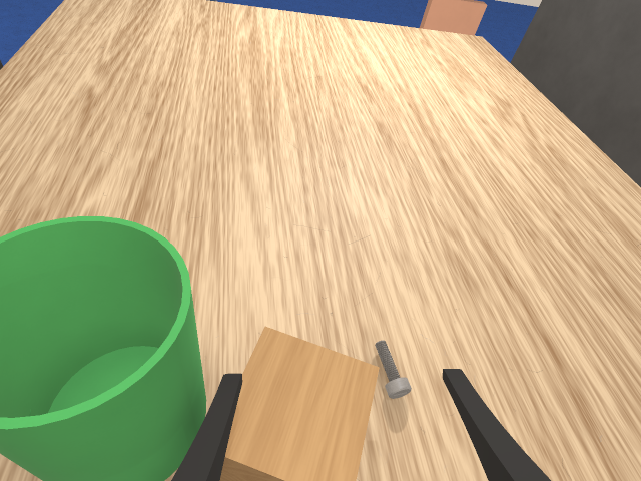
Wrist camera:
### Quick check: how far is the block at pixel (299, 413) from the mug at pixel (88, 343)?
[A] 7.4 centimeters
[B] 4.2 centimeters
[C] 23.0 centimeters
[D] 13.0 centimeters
D

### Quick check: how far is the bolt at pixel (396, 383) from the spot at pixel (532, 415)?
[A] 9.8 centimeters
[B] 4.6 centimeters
A

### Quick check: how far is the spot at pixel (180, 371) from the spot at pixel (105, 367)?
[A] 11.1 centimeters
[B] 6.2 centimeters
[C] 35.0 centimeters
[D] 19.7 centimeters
A

